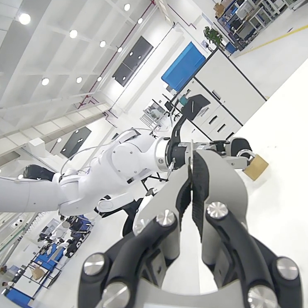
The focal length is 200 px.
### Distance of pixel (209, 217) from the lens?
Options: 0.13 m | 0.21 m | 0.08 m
0.08 m

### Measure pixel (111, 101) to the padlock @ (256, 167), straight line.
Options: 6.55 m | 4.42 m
6.55 m

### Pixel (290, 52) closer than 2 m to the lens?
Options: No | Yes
No

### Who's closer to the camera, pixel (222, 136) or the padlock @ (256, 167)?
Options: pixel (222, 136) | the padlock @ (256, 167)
the padlock @ (256, 167)

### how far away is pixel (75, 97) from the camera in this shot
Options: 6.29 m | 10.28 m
6.29 m

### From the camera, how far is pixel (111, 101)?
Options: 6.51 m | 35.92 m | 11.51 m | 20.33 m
6.51 m

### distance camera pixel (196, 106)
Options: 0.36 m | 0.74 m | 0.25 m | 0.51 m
0.36 m

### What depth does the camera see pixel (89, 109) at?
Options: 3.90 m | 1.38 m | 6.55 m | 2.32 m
6.55 m

